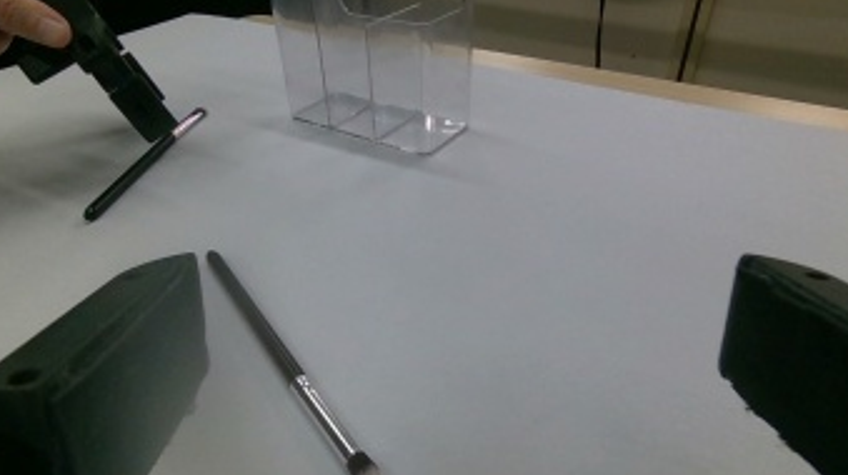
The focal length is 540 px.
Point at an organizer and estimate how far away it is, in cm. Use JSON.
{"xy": [381, 51], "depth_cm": 32.8}
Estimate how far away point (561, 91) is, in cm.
43.7
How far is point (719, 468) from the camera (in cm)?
17.5
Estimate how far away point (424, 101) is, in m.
0.332
